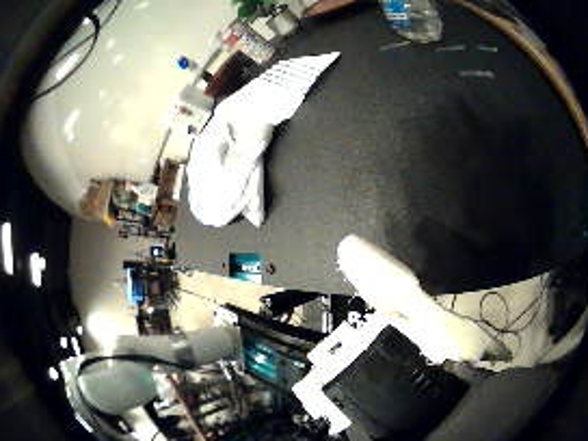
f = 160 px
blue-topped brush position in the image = can't see any blue-topped brush
